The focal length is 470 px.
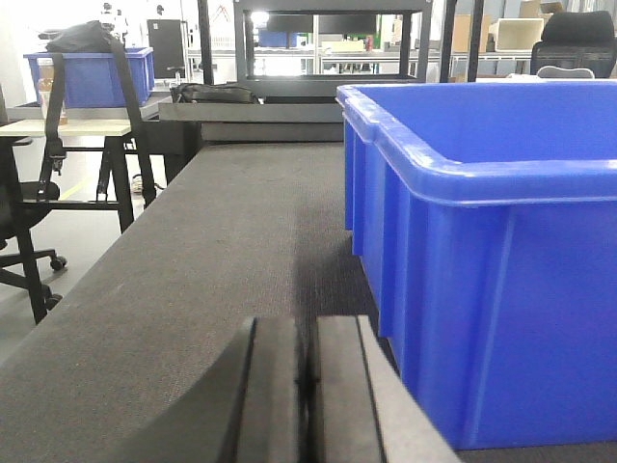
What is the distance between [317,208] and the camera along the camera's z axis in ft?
2.119

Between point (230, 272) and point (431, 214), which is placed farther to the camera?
point (230, 272)

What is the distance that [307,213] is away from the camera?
24.83 inches

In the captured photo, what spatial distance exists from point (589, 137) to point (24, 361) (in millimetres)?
585

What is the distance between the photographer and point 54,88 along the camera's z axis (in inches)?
53.07

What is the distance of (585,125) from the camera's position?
0.526 meters

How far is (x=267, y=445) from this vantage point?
0.067 m

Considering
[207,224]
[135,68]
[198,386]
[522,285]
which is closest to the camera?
[198,386]

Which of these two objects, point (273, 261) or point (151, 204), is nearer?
point (273, 261)

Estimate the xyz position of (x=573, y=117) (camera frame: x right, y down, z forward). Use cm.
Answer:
(30.0, -10.3, 52.3)

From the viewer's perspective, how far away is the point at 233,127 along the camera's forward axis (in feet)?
3.331

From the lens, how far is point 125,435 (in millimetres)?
281

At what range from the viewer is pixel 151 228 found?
0.599m

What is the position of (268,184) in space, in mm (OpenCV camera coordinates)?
(-45, -43, 751)

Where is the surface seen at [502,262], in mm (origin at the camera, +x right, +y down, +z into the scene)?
(98, 24, 228)

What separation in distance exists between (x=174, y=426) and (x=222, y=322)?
338 millimetres

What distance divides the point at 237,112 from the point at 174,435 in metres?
0.971

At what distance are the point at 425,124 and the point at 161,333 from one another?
0.343 m

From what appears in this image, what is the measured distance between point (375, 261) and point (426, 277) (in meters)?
0.133

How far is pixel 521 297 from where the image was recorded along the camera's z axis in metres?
0.237

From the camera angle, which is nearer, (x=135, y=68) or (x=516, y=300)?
(x=516, y=300)

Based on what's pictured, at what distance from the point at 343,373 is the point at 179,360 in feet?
0.974

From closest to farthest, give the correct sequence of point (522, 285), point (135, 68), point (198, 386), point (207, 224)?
point (198, 386) → point (522, 285) → point (207, 224) → point (135, 68)
